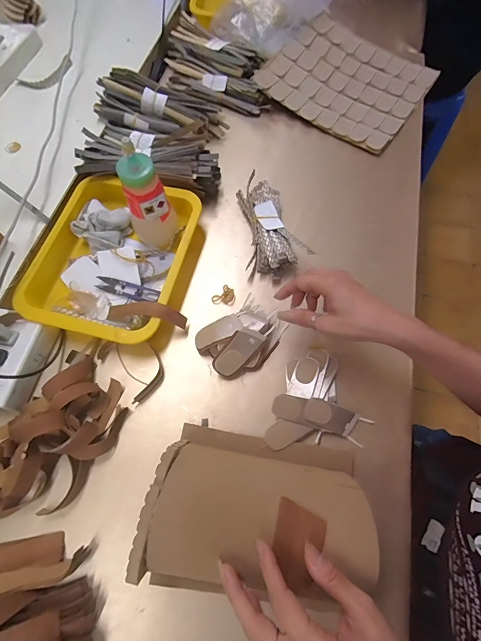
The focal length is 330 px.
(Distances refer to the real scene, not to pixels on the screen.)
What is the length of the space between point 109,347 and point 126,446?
0.436ft

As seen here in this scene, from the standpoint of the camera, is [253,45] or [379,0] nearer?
[253,45]

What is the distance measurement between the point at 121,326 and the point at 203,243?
0.180 metres

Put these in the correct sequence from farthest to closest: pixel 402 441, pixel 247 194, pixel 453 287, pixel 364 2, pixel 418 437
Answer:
1. pixel 453 287
2. pixel 364 2
3. pixel 247 194
4. pixel 418 437
5. pixel 402 441

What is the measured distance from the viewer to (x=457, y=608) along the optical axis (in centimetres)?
25.1

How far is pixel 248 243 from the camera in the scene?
50.8 cm

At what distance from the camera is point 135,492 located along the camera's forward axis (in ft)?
1.225

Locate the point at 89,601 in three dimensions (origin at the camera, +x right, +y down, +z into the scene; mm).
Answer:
(-152, 284, 320)

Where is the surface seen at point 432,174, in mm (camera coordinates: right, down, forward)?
(907, -685, 1555)

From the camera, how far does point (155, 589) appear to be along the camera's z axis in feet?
1.087

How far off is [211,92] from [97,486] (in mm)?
694

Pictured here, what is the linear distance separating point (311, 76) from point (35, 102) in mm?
510

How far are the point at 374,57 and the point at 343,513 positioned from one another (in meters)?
0.839

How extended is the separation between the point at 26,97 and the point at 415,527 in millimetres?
895

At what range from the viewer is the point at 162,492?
28.0 cm

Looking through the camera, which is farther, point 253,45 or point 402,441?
point 253,45

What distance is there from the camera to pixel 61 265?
0.488 m

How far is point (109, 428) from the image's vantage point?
0.391 m

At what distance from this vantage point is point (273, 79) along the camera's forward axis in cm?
63.8

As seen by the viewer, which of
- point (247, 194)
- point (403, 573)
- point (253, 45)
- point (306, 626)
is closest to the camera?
point (306, 626)

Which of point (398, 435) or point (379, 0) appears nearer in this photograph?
point (398, 435)

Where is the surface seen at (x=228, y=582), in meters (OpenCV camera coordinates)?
(-0.009, 0.202, 0.243)

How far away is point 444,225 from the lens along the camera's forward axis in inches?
60.54
